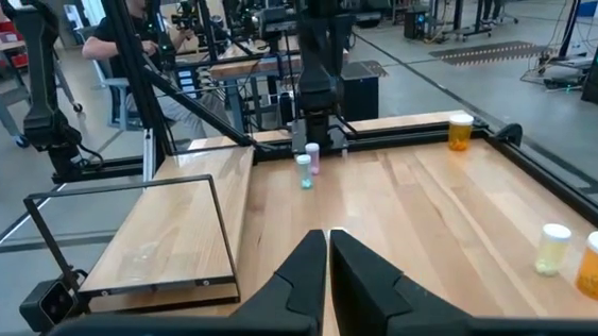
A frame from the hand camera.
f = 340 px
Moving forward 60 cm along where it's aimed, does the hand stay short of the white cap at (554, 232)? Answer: no
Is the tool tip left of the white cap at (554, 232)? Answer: yes
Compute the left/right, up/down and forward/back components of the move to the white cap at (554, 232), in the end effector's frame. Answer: right by 29.5 cm, down by 12.9 cm and forward by 25.6 cm
